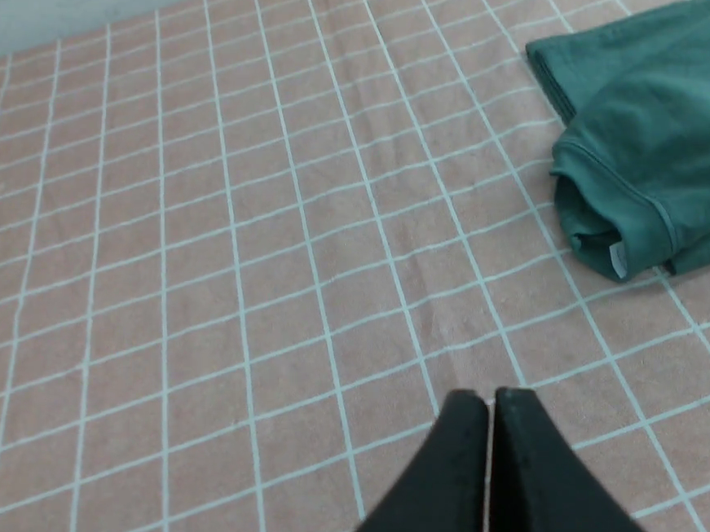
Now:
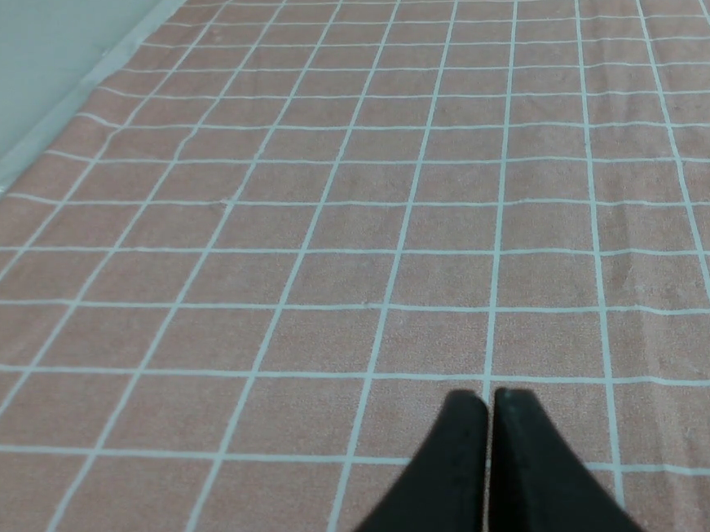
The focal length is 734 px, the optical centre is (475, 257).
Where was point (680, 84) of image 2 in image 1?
[431, 114]
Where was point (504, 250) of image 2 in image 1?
[332, 331]
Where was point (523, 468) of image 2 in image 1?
on the gripper
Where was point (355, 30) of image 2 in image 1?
[129, 135]
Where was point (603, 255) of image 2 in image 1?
[410, 308]
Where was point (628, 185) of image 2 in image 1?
[413, 233]
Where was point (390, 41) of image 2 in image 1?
[167, 139]
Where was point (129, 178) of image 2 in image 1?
out of view
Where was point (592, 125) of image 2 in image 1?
[371, 180]
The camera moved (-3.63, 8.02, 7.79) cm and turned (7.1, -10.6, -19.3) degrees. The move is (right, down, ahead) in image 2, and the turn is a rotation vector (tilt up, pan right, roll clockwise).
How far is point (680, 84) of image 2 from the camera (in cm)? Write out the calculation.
Match in image 1: (431, 114)
Lens distortion: small
With the camera's turn undone = (431, 114) rotated by (-7.1, 10.6, 19.3) degrees = (599, 220)
Disparity in y = 220 − 84 = 136 px
Pixels from centre = 220 − 257 = -37 px
Depth = (focal length × move down − pixels from centre × move ahead) / disparity = (734 × 8.02 − (-37) × 7.79) / 136 = (5886.68 − (-288.23)) / 136 = 6174.91 / 136 = 45.4 cm
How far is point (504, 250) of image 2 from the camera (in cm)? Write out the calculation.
Match in image 1: (332, 331)
Lens distortion: small
With the camera's turn undone = (332, 331) rotated by (-7.1, 10.6, 19.3) degrees = (435, 391)
Disparity in y = 391 − 250 = 141 px
Pixels from centre = 391 − 257 = 134 px
Depth = (focal length × move down − pixels from centre × move ahead) / disparity = (734 × 8.02 − 134 × 7.79) / 141 = (5886.68 − 1043.86) / 141 = 4842.82 / 141 = 34.3 cm
